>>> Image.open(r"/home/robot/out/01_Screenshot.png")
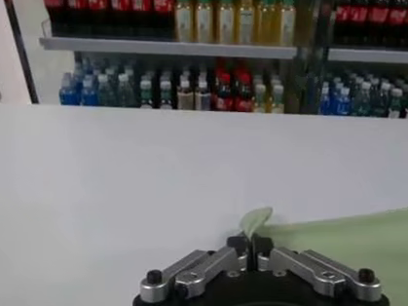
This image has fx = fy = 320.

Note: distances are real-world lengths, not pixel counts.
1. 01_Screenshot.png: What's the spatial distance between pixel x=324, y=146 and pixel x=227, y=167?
11.9 cm
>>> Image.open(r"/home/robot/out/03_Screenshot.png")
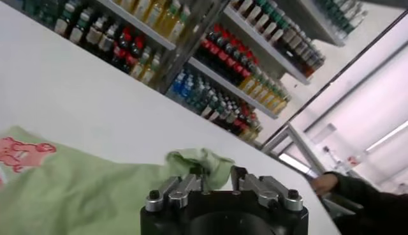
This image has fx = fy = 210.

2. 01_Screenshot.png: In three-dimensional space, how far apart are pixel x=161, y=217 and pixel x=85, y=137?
15.6 cm
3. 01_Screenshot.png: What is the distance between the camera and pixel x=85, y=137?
35.7 cm
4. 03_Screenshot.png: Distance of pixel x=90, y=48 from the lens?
120.0 cm
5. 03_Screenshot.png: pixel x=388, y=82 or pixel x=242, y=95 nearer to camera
Pixel x=242, y=95
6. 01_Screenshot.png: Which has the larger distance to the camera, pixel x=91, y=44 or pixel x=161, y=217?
Pixel x=91, y=44
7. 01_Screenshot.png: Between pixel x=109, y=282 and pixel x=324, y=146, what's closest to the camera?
Pixel x=109, y=282
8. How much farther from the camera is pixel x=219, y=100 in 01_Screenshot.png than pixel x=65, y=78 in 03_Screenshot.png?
89.4 cm
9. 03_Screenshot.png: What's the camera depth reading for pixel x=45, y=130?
26.9 cm
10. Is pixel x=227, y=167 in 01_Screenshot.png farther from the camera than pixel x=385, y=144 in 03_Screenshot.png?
No
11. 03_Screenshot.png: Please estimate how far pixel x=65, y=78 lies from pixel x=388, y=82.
311.9 cm
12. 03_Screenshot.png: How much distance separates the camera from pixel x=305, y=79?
156.2 cm
